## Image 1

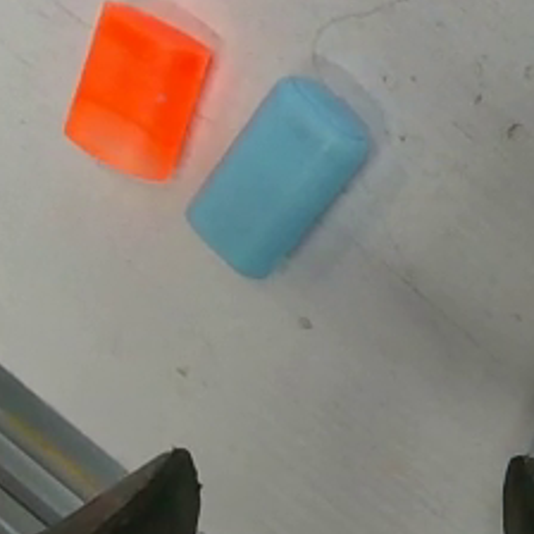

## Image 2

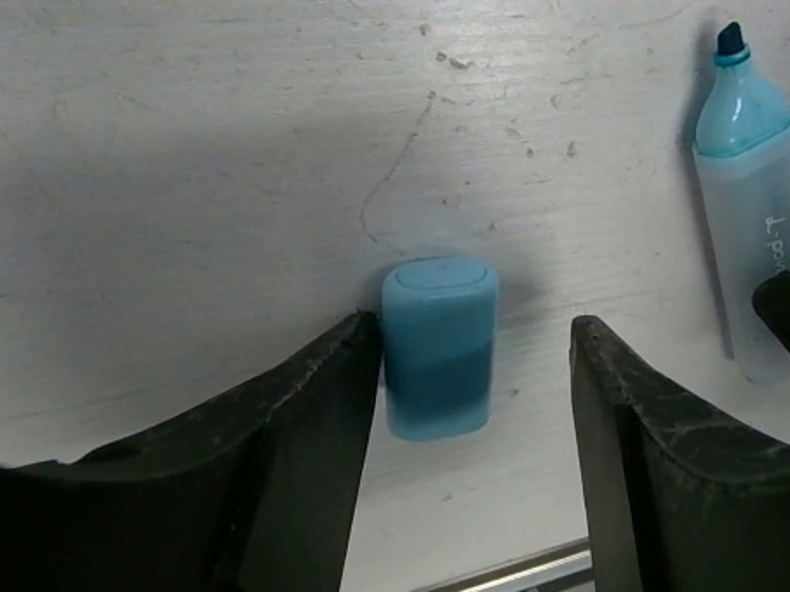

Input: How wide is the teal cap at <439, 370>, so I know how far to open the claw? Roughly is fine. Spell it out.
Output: Two centimetres
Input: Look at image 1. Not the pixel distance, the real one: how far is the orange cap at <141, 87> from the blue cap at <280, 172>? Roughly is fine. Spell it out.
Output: Four centimetres
